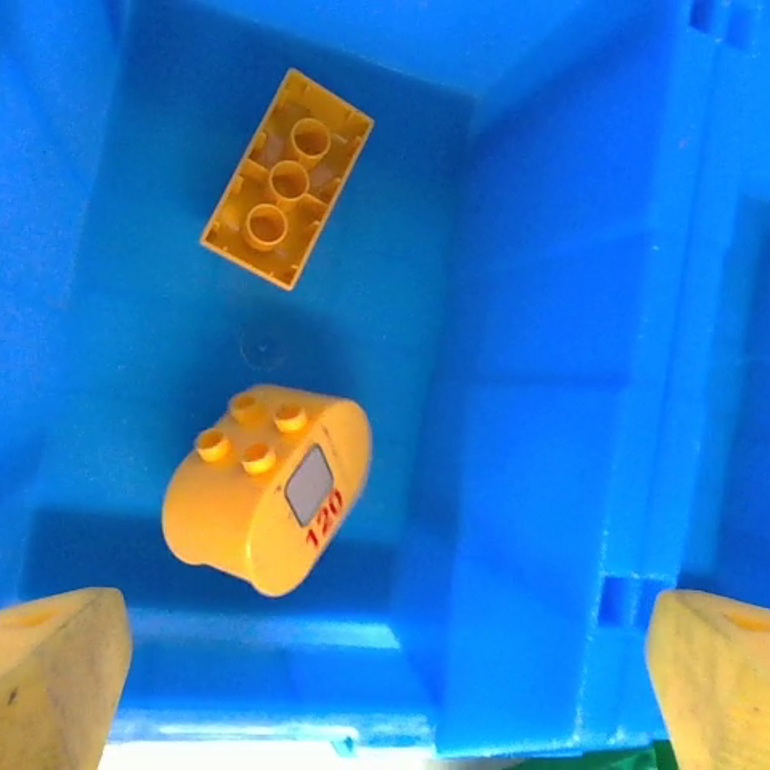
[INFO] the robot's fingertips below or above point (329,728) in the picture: above
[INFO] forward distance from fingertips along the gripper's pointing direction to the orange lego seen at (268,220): 0.132 metres
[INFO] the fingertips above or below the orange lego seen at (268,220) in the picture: below
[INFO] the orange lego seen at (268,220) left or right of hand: left
